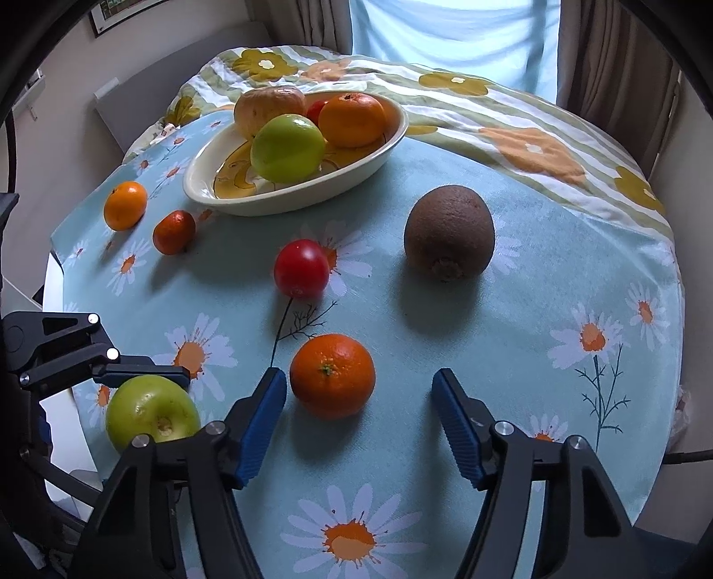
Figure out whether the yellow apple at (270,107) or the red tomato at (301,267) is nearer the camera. The red tomato
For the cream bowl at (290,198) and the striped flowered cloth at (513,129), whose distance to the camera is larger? The striped flowered cloth
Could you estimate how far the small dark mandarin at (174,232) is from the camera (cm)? 16.5 centimeters
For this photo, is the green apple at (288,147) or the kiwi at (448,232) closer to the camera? The kiwi
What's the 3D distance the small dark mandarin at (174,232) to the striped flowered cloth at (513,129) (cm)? 77.4 centimeters
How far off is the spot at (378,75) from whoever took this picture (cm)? 74.2 centimeters
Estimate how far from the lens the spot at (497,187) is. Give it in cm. 18.0 centimeters
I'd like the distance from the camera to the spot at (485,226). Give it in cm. 12.3 centimeters
